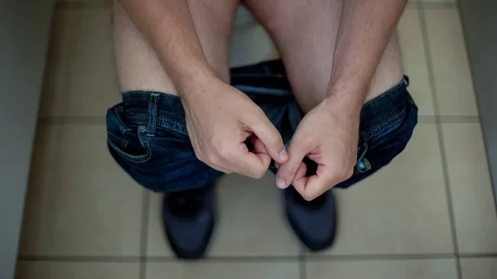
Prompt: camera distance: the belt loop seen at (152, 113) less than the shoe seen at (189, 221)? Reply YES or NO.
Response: YES

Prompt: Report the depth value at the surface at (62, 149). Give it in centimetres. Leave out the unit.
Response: 147.5

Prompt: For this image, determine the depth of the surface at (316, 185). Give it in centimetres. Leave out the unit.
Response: 108.8

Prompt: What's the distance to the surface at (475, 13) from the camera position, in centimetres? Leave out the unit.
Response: 153.4

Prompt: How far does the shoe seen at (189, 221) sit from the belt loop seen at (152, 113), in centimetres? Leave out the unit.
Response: 31.5

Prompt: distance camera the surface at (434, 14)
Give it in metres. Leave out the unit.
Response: 1.607

